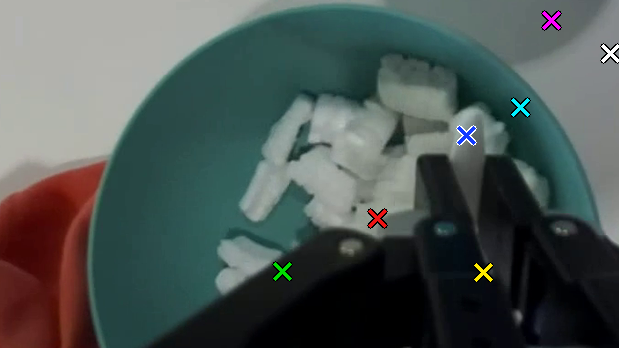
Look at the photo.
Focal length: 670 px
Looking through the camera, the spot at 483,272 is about 4 inches away.
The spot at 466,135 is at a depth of 7 inches.
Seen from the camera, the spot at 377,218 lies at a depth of 10 inches.
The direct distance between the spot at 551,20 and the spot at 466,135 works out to 5 inches.
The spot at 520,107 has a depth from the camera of 9 inches.
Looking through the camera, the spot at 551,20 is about 11 inches away.
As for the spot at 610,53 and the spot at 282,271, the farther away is the spot at 610,53.
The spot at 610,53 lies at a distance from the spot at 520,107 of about 3 inches.
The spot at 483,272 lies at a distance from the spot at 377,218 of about 6 inches.
